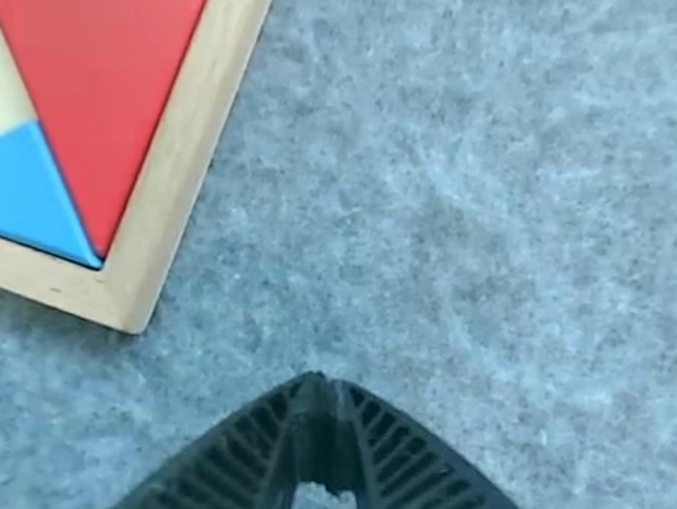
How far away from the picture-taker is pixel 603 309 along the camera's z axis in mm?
133

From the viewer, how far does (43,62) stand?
0.14 metres

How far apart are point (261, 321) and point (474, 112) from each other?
6.2 centimetres

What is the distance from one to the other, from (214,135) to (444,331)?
62mm

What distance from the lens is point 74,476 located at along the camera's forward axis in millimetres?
138

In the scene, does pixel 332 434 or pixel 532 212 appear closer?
pixel 332 434

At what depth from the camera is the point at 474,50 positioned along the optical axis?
0.472ft

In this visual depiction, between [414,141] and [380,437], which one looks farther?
[414,141]

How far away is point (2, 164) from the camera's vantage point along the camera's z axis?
0.14 m

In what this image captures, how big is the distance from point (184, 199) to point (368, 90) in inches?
1.76

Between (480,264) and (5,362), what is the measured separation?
99 millimetres

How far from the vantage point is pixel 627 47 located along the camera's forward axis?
0.14 metres

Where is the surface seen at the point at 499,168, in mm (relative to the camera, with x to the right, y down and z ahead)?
(33, -18, 139)

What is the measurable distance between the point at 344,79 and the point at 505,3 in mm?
38

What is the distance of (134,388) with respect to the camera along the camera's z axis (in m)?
0.14

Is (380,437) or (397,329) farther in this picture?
(397,329)

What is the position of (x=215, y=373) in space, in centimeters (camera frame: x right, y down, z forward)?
(-2.5, 2.4, 13.9)

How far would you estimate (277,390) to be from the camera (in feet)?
0.39

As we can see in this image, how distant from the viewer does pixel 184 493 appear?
94mm

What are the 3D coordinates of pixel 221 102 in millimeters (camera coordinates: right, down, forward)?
(-24, -31, 141)

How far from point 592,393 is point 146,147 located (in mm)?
100
